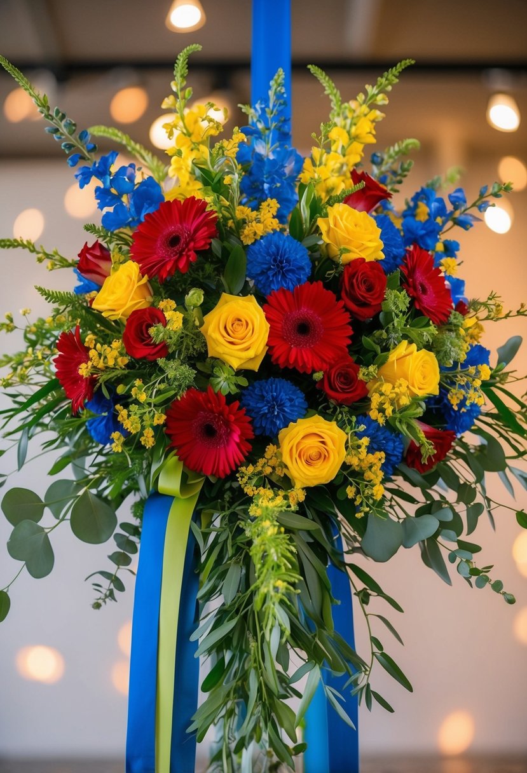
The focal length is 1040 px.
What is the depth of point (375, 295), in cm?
111.2
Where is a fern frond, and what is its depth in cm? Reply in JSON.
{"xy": [133, 150], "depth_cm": 134.6}
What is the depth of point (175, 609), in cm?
112.7
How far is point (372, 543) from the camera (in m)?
1.107
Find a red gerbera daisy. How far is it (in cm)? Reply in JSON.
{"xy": [208, 432], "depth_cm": 109.9}
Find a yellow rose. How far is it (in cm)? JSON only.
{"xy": [236, 332], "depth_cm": 107.2}
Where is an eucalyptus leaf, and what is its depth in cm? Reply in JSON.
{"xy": [32, 548], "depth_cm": 115.1}
